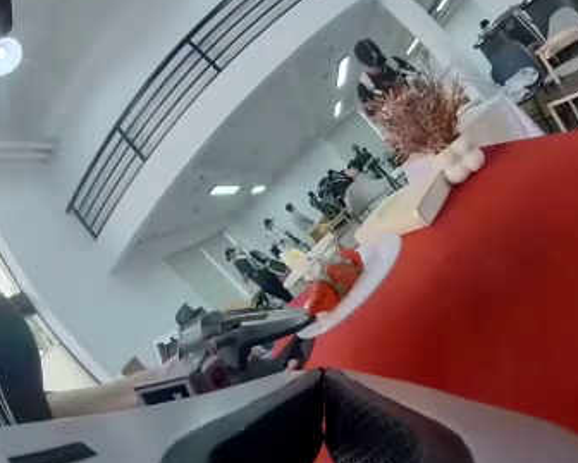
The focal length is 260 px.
how much further is the point at (262,174) than the point at (427,43) from the cam
(Unit: feet) No need to be exact.

approximately 10 ft

how much further is the point at (210,80) than the point at (367,202) from the cam
(Unit: feet) No need to be exact.

approximately 2 ft

how much further is the point at (477,80) than the point at (489,183) from the cam
(Unit: feet) No need to be exact.

approximately 7 ft

Kindly provide the distance between the point at (367,202) and the point at (413,12). (Unit: feet) No need to be exact.

approximately 8 ft

